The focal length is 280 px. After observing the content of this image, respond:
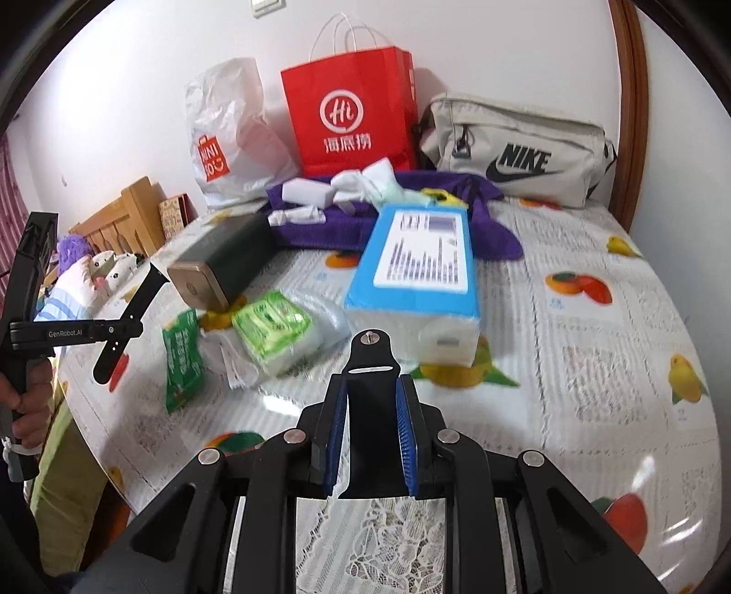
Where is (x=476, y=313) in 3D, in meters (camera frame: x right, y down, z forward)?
(0.065, 0.002, 0.166)

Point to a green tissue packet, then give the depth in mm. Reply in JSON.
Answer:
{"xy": [271, 327], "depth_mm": 215}

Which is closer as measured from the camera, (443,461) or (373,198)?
(443,461)

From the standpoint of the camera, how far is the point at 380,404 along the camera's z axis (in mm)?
113

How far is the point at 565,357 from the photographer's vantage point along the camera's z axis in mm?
188

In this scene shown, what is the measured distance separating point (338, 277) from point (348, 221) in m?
0.067

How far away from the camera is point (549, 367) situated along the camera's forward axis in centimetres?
18.4

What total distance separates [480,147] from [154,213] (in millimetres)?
1078

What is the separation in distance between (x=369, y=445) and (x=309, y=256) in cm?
27.3

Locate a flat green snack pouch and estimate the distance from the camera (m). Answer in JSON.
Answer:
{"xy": [182, 359], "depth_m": 0.222}

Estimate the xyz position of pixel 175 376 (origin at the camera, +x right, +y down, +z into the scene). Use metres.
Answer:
(-0.179, 0.060, 0.207)

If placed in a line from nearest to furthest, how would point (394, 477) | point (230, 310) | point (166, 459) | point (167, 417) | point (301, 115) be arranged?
1. point (394, 477)
2. point (166, 459)
3. point (167, 417)
4. point (230, 310)
5. point (301, 115)

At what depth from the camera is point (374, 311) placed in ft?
0.586

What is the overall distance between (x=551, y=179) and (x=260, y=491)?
0.528 meters

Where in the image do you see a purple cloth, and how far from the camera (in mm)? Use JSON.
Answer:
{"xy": [489, 228], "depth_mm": 285}

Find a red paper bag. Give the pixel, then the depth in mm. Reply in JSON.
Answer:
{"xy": [349, 121], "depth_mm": 428}

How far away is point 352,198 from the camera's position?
34.7 cm

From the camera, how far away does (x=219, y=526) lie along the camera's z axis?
0.045 m

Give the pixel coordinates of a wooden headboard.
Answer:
(119, 222)

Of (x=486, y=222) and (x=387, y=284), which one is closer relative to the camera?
(x=387, y=284)

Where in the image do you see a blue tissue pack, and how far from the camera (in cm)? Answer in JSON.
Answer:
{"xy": [418, 265], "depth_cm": 20.0}

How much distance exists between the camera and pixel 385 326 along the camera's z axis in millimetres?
185

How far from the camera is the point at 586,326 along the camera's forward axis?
0.205 m
